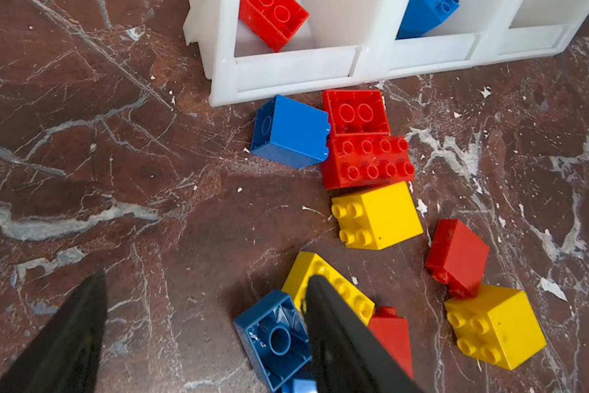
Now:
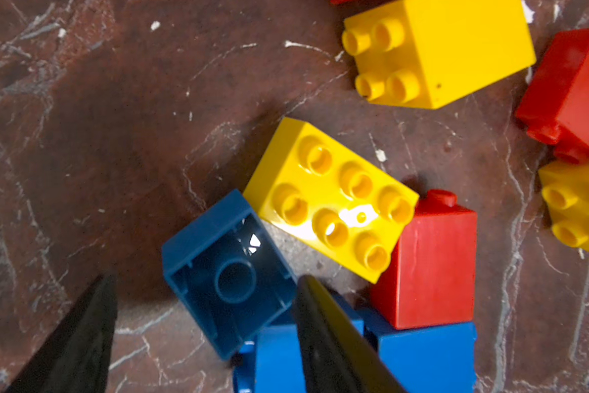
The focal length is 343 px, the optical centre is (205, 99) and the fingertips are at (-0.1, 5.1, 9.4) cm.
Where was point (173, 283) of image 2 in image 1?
[248, 335]
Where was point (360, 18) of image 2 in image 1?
[340, 199]
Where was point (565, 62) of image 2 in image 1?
[447, 236]
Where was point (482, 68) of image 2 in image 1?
[399, 232]
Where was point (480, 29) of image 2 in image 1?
[396, 213]
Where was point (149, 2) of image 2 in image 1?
[238, 177]
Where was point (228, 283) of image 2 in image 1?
[276, 342]
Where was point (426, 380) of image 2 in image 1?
out of view
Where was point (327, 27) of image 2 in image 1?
[323, 201]
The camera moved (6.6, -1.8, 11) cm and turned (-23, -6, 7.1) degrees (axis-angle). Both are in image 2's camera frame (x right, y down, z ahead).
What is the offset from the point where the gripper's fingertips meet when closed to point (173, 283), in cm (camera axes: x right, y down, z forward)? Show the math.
Match in image 1: (248, 335)
Lens distortion: small
Without the rotation = (248, 335) rotated by (23, 6, -7.1) degrees = (293, 164)
Shift in x = 293 − 173 = 120 px
Pixels from centre = 293 − 205 = 88 px
Depth = (focal length × move right − pixels from centre × move ahead) / shift = (343 × 6.6 − 88 × 11) / 120 = (2263.8 − 968) / 120 = 1295.8 / 120 = 10.8 cm
Right of the camera ≈ -1.0 cm
Down from the camera ≈ 5.4 cm
Offset = (right, down, depth) − fingertips = (-1.0, 5.4, 10.8) − (-0.1, 5.1, 9.4) = (-0.9, 0.3, 1.4) cm
Would the fingertips close on that exact spot? maybe
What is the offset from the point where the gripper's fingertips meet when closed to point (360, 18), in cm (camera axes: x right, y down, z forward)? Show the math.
Match in image 1: (340, 199)
Lens distortion: small, but non-square pixels can throw off triangulation
Depth ≈ 11.8 cm
Right of the camera ≈ 5.4 cm
Down from the camera ≈ -2.6 cm
Offset = (right, down, depth) − fingertips = (5.4, -2.6, 11.8) − (-0.1, 5.1, 9.4) = (5.5, -7.7, 2.4) cm
Would the fingertips close on that exact spot? no
